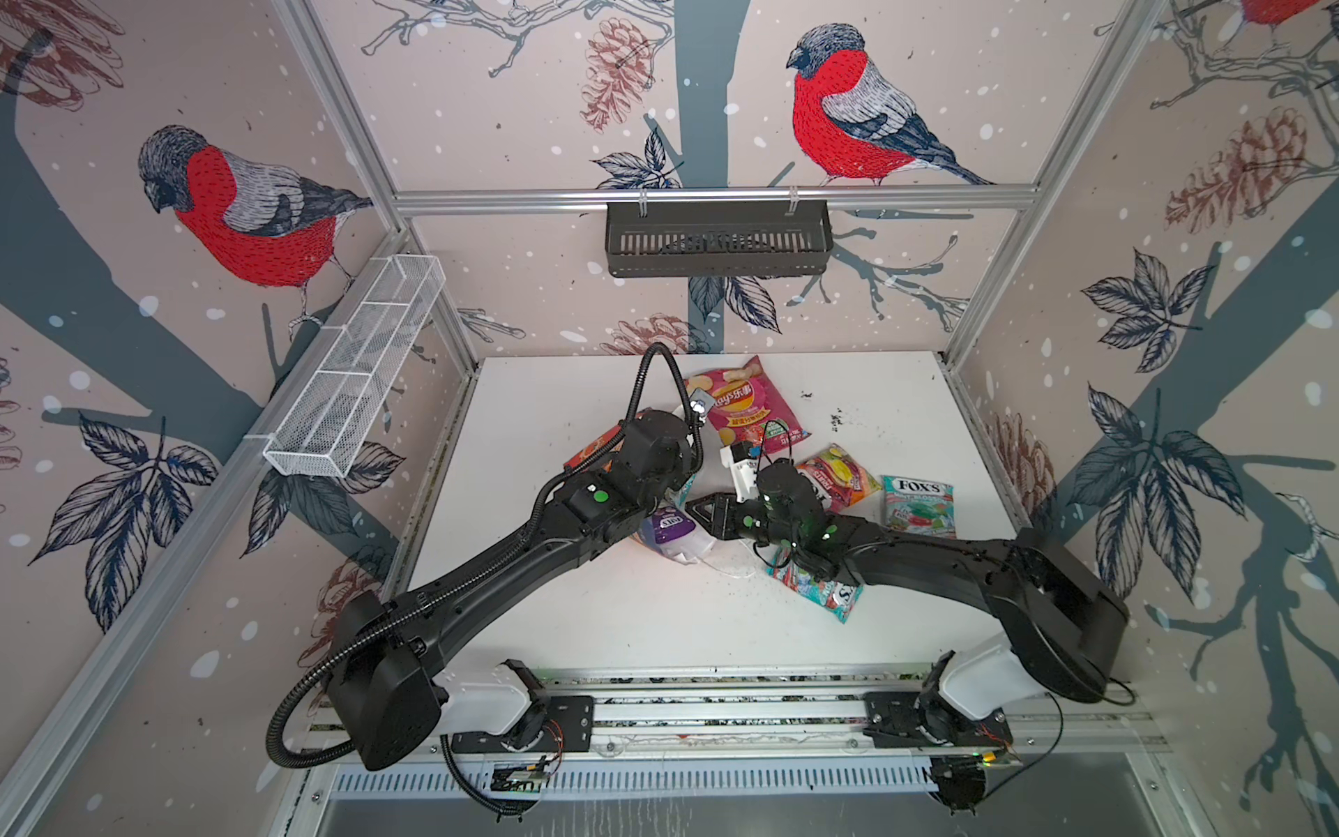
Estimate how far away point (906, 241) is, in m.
1.04
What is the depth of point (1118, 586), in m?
0.79
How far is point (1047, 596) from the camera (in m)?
0.50
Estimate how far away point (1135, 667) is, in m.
0.79
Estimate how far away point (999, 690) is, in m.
0.56
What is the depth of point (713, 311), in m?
1.18
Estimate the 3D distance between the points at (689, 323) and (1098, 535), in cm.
86.8
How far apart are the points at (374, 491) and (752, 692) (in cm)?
74.3
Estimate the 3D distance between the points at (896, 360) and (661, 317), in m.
0.57
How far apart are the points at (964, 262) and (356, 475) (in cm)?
124.7
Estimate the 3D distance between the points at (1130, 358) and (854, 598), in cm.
54.8
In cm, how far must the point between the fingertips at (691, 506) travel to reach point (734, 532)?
10.3
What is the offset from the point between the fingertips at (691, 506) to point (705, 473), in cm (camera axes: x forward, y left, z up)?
10.1, -2.7, 4.1
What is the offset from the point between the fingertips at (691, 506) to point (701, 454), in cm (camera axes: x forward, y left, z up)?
-13.5, -1.2, 9.9
